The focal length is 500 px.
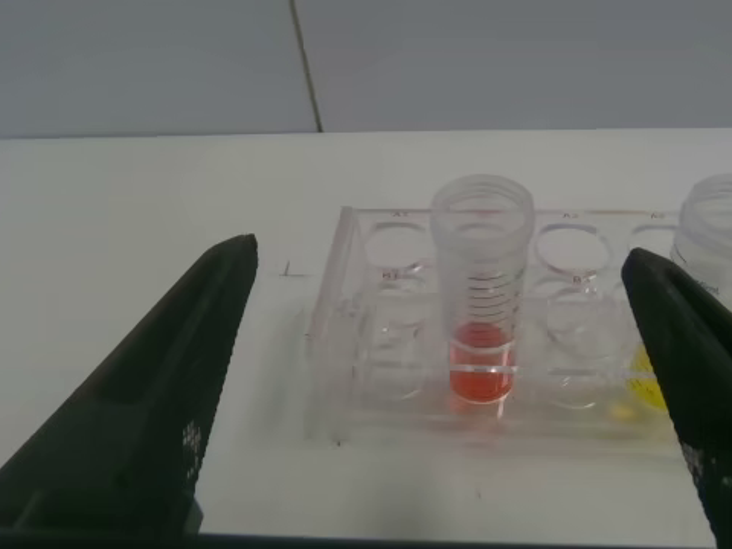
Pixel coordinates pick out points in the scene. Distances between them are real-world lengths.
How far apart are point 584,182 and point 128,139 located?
1.213ft

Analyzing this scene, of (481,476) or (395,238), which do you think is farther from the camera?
(395,238)

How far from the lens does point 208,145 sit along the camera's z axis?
0.414 meters

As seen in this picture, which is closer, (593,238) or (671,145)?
(593,238)

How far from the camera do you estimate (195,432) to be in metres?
0.088

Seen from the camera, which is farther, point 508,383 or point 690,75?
point 690,75

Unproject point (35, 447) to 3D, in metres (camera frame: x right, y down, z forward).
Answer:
(-0.046, 0.024, 0.071)

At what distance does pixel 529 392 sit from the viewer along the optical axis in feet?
0.740

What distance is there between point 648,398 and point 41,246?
37.9 cm

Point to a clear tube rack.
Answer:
[369,351]

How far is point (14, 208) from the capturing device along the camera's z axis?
38.6 centimetres

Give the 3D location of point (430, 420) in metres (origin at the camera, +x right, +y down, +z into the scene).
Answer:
(0.030, 0.068, 0.227)

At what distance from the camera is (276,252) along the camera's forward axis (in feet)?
1.044

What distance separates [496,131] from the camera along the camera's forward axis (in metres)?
0.381

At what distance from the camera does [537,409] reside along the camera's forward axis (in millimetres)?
222

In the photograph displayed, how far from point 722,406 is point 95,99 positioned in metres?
0.467

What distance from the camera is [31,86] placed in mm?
416

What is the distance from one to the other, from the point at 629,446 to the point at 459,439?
0.241ft
